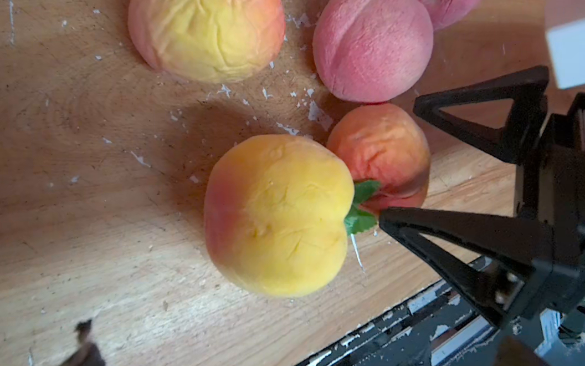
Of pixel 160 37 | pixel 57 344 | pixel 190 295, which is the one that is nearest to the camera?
pixel 160 37

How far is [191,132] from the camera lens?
210 millimetres

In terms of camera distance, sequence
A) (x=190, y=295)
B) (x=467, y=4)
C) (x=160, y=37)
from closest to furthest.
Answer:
(x=160, y=37) < (x=190, y=295) < (x=467, y=4)

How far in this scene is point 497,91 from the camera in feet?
0.781

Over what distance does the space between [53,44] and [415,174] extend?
199mm

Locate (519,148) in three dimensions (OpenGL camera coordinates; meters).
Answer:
(0.152, 0.023, -0.251)

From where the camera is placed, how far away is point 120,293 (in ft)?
0.633

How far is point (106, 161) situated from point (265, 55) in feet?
0.311

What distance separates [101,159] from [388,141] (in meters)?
0.153

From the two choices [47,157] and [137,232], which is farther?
[137,232]

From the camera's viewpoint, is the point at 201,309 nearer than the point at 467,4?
Yes

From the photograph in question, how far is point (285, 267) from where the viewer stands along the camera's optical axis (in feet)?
0.548

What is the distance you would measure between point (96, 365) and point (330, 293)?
186mm

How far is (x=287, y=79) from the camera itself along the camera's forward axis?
0.243 meters

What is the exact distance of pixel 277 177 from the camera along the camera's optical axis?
16.5 centimetres

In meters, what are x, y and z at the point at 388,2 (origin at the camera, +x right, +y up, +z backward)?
(0.054, 0.095, -0.204)

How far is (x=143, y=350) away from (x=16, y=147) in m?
0.112

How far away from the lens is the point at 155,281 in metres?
0.202

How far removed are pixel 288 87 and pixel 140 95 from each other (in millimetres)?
93

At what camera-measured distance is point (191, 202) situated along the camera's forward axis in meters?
0.211

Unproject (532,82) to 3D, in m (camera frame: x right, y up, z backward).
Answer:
(0.150, 0.059, -0.230)

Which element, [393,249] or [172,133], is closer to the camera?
[172,133]

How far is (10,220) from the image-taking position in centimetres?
16.8
